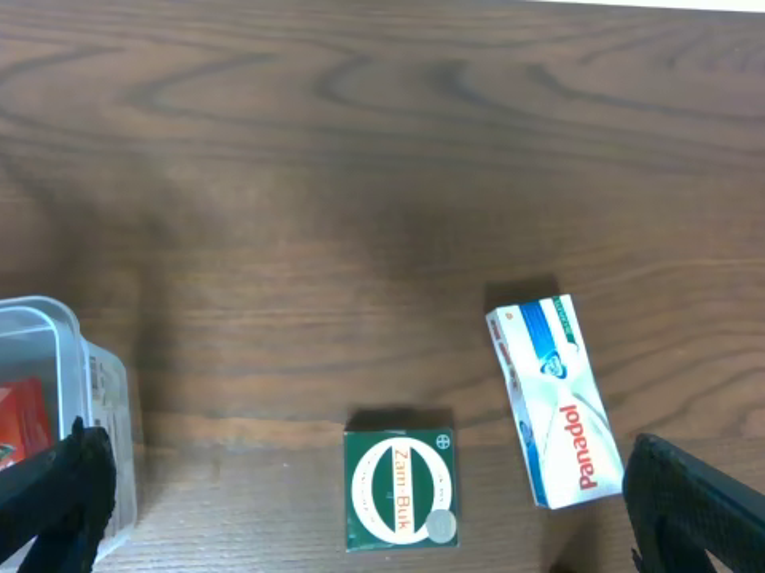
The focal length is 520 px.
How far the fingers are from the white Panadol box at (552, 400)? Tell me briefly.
approx 237mm
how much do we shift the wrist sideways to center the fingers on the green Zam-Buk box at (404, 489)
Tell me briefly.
For the green Zam-Buk box at (404, 489): 19mm to the right.
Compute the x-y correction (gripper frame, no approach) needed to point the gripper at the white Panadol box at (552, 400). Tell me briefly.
It's 107mm to the right and 117mm down.
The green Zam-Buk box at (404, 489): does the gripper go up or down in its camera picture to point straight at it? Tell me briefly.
Move the hand down.
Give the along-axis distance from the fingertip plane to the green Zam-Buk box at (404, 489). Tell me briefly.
Around 141mm forward.
